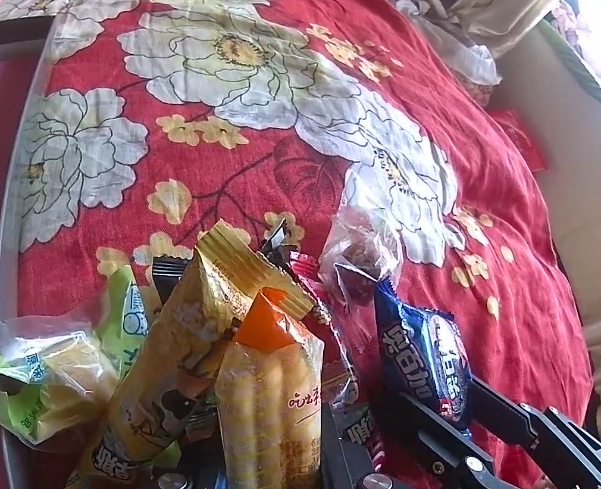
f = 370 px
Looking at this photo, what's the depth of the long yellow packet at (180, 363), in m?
It's roughly 0.083 metres from the lens.
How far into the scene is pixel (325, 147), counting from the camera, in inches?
It's about 8.5 inches away.
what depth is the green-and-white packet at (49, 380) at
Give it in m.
Its depth is about 0.085 metres.
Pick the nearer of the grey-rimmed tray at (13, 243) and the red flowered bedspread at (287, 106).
The grey-rimmed tray sits closer.
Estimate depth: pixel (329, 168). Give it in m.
Roughly 0.210 metres from the viewpoint.
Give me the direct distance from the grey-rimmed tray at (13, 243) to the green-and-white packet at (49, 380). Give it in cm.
I'd say 7.1 centimetres.
